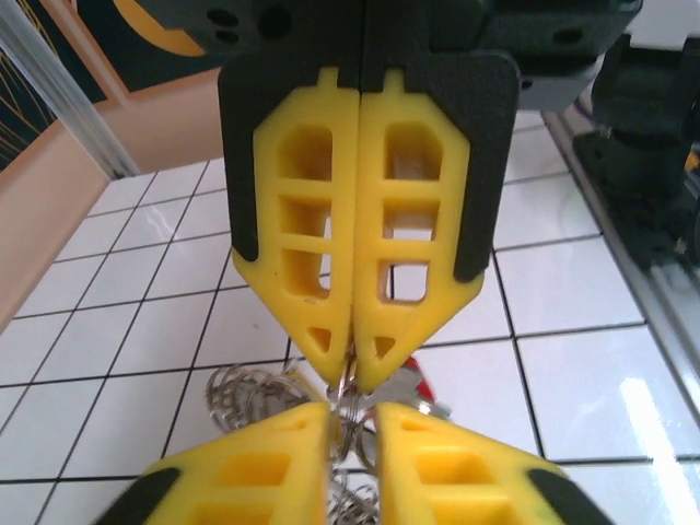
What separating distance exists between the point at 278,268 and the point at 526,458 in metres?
0.056

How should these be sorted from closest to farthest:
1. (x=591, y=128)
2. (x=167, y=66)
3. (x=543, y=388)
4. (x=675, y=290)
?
(x=543, y=388) → (x=675, y=290) → (x=591, y=128) → (x=167, y=66)

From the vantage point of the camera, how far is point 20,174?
2.106ft

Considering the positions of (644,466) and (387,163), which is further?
(644,466)

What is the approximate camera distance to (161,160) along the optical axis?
81.5 centimetres

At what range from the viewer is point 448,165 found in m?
0.077

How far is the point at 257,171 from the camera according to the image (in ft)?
0.274

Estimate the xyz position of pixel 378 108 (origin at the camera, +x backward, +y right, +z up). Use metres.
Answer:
(-0.076, 0.005, 0.027)

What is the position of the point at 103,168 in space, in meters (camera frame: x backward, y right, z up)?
(-0.800, -0.456, 0.179)

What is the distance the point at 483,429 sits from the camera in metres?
0.311

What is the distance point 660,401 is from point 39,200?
0.812 meters

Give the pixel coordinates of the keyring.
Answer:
(348, 391)

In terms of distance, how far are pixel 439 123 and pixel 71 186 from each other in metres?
0.824

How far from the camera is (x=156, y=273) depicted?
540 mm

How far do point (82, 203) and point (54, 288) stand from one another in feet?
0.703

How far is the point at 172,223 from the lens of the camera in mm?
610

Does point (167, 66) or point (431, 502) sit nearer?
point (431, 502)

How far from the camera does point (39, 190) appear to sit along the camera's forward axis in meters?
0.670
